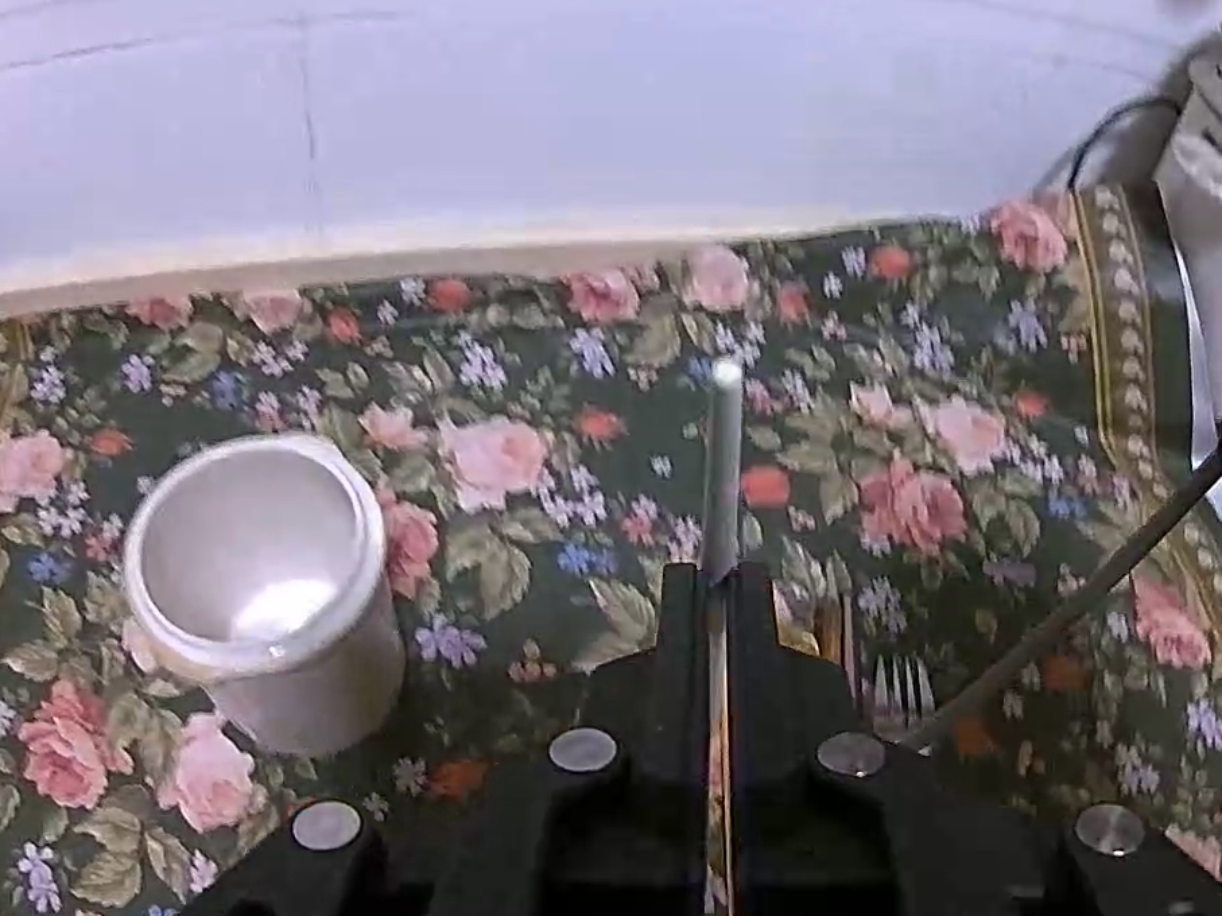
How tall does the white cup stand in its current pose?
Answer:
Approximately 9.3 centimetres.
